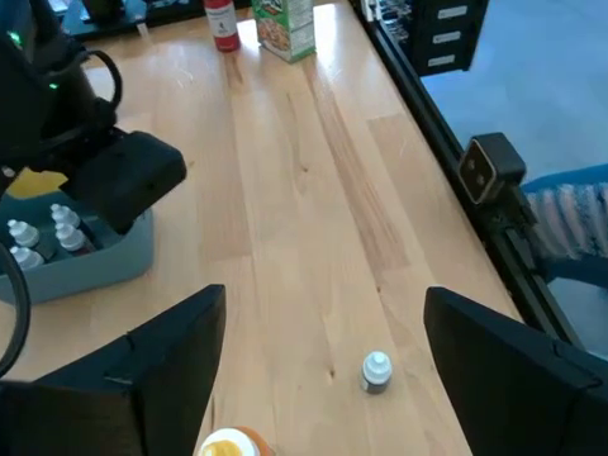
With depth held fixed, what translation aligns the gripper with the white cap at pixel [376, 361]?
Right by 45 millimeters, down by 105 millimeters.
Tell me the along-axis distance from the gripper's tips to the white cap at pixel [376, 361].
113 millimeters.
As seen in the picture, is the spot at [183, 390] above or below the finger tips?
Below.
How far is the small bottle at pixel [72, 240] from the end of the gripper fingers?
299 millimeters.
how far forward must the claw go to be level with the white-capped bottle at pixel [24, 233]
226 millimeters.
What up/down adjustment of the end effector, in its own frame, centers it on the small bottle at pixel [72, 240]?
Down by 68 millimeters.
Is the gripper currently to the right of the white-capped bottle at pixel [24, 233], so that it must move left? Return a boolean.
True
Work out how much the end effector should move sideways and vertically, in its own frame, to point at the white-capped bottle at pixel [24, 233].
Left by 233 millimeters, down by 64 millimeters.
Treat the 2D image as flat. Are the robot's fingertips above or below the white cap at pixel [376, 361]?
Above.
